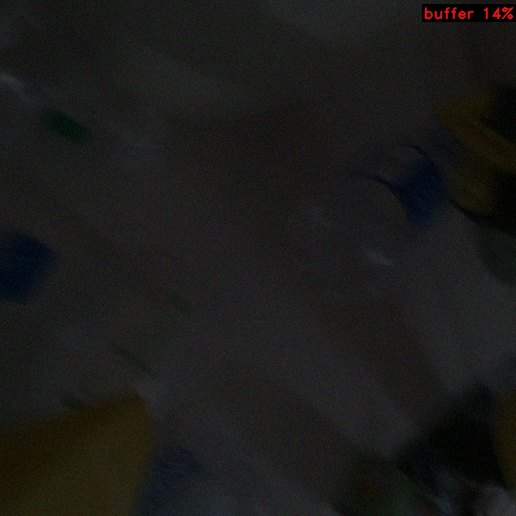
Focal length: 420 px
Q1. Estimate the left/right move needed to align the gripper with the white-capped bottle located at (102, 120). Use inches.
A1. 4.4 inches to the left.

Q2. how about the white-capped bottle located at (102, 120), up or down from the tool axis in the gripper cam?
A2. Up.

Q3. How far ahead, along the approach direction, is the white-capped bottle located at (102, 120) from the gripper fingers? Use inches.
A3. Roughly 6.1 inches.

